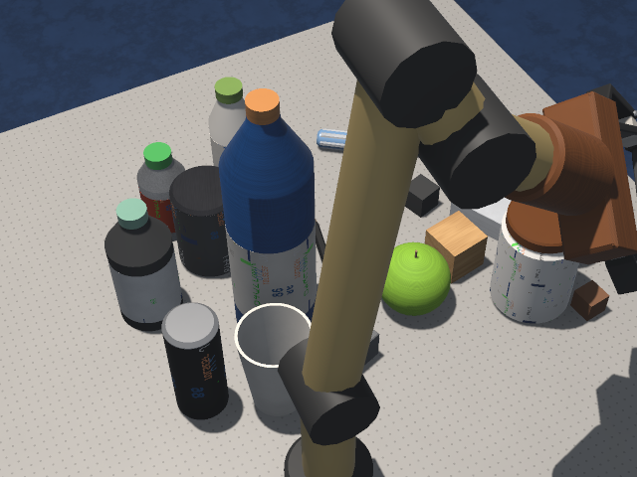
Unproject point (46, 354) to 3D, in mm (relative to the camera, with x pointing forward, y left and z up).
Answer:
(1125, 288, -123)

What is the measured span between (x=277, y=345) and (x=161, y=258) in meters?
0.145

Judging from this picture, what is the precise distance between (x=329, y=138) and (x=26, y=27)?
1414 millimetres

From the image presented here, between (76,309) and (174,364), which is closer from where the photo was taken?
(174,364)

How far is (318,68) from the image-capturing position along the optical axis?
1421mm

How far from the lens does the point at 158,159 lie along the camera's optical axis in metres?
1.144

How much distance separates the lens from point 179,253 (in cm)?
119.3

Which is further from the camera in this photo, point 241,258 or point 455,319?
point 455,319

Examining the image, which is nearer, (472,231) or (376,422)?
(376,422)

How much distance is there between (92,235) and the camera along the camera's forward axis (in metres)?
1.233

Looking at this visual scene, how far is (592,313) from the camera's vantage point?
3.740 feet

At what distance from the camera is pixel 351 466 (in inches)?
38.39

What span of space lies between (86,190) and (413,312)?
43.3cm

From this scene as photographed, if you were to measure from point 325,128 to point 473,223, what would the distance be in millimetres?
224

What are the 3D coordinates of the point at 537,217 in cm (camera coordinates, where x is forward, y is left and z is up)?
(106.8, -22.0, 2.1)

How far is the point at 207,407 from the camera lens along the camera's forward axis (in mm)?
1051

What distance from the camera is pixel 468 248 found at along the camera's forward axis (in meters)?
1.152
